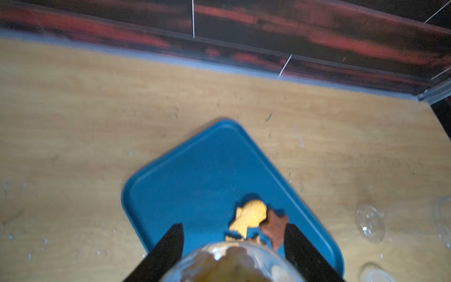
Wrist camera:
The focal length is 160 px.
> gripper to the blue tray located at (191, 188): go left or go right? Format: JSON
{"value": "left"}
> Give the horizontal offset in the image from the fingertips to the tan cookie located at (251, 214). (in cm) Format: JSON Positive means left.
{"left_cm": -3.1}
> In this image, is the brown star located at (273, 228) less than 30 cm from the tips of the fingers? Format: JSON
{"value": true}
